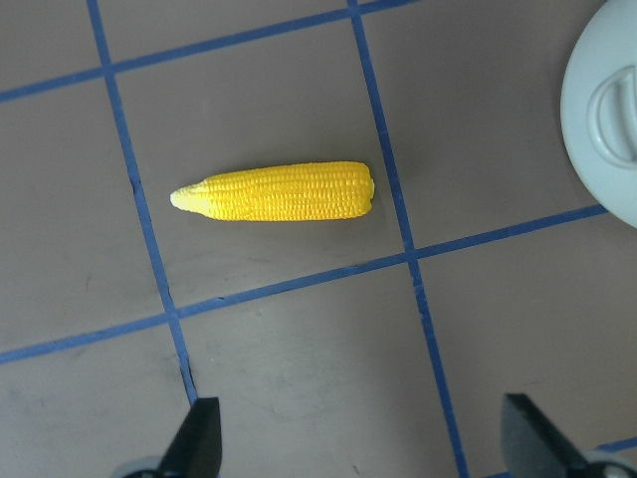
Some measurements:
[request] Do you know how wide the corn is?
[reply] About 4.6 centimeters.
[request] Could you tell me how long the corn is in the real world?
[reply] About 18.2 centimeters.
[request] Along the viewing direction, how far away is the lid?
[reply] About 35.3 centimeters.
